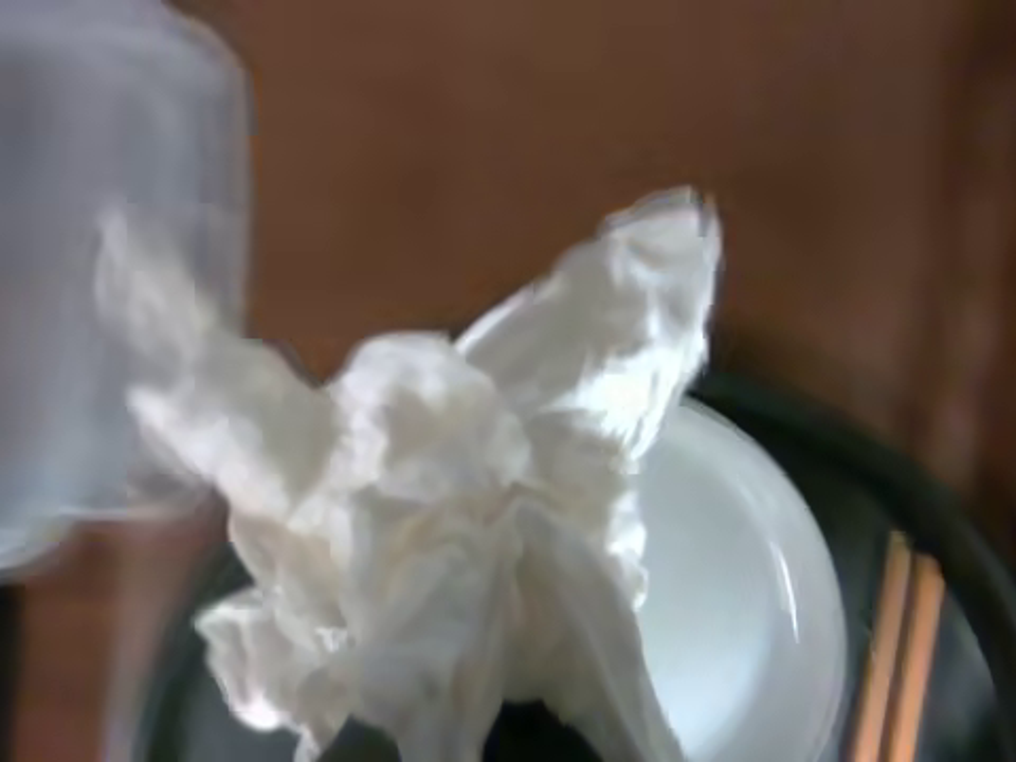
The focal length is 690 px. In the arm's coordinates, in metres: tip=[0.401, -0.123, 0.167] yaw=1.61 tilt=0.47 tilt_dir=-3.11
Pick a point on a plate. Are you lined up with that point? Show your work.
Plate: pixel (741, 612)
Spot straight below the gripper: (464, 475)
Offset right in the image ~ 0.110 m
Offset up in the image ~ -0.053 m
Image right, in the arm's axes = (cos(yaw), sin(yaw)) = (cos(1.61), sin(1.61)) = (-0.039, 0.999)
Image up, in the arm's axes = (-sin(yaw), cos(yaw)) = (-0.999, -0.039)
Move = offset right * image right + offset up * image up = 0.110 * (-0.039, 0.999) + (-0.053) * (-0.999, -0.039) = (0.049, 0.112) m
Target = tip + move = (0.401, -0.123) + (0.049, 0.112) = (0.450, -0.011) m
Distance to move = sqrt(0.049**2 + 0.112**2) = 0.122 m
Lined up (within 0.02 m)? 0.122 >= 0.02, so no
